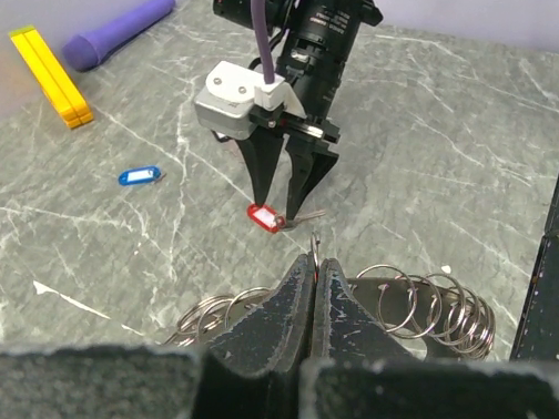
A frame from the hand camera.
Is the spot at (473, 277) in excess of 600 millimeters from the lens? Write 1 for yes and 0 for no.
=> 0
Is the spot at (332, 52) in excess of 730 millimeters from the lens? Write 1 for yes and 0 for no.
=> 0
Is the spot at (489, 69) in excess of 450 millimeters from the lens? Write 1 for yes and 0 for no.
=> 1
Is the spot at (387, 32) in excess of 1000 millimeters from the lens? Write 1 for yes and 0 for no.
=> 0
